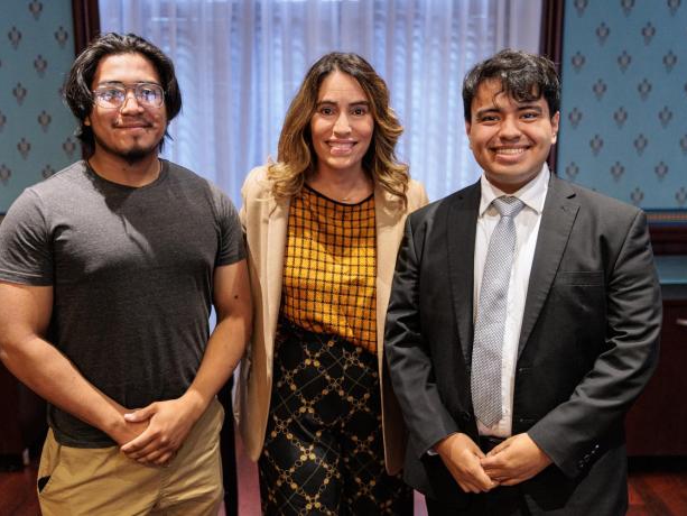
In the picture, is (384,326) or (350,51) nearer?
(384,326)

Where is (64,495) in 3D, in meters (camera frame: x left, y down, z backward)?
(0.62, 0.53, -1.57)

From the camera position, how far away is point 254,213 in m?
1.81

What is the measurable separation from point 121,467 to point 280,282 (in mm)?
562

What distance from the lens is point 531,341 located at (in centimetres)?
146

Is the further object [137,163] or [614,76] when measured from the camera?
[614,76]

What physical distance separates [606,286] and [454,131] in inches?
72.1

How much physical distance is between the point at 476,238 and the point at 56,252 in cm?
90

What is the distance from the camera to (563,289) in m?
1.45

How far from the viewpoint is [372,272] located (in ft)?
5.83

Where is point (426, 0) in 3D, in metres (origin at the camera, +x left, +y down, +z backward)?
(-0.36, -1.11, -3.06)

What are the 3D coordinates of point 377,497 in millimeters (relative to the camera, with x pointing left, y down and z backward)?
(-86, 616, -1820)

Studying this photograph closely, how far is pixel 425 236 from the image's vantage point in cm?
164

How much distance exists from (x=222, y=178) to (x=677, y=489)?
2256 millimetres

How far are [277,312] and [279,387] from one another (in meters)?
0.19

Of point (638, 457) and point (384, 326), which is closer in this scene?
point (384, 326)

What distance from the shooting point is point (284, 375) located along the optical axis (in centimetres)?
179

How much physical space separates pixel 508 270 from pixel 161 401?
83 centimetres

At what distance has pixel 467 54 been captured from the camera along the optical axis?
123 inches

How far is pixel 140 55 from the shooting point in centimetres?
155

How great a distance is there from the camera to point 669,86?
3134 mm
